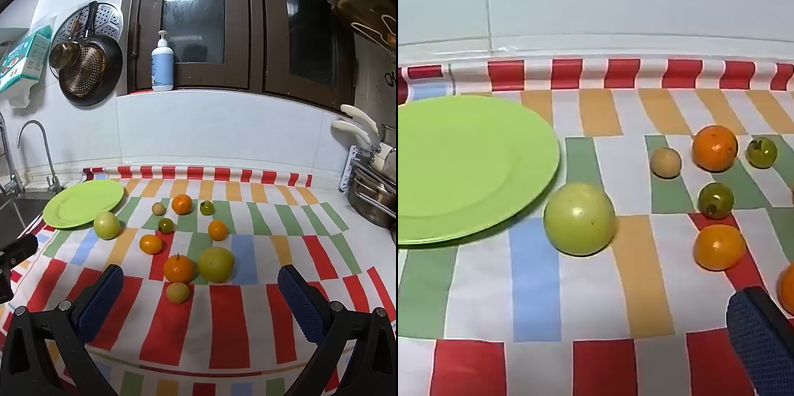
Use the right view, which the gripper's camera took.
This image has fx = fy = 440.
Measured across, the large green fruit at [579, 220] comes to 1.9 in.
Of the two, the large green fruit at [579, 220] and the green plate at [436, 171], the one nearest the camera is the large green fruit.
